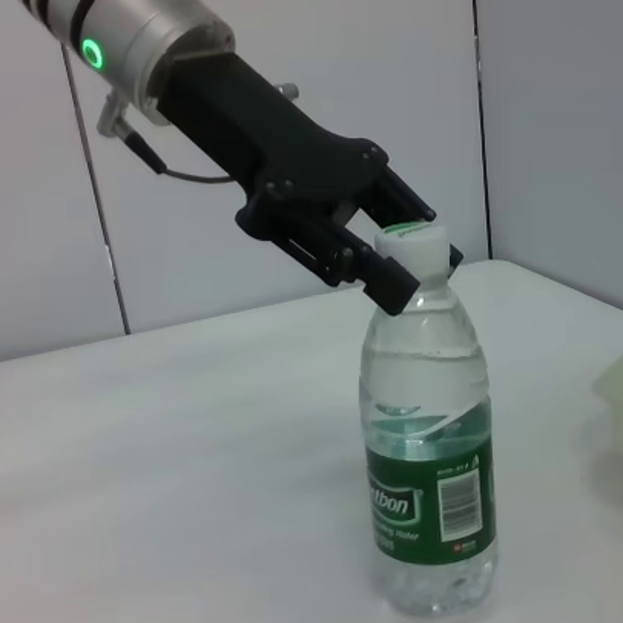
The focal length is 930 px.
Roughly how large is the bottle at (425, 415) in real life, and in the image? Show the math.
Actual size ≈ 19.2 cm
Endpoints: (411, 225), (441, 615)
Size in the image = √((441 - 411)² + (615 - 225)²) = 391 px
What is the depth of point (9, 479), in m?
0.635
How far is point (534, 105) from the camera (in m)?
0.899
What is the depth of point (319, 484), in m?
0.587
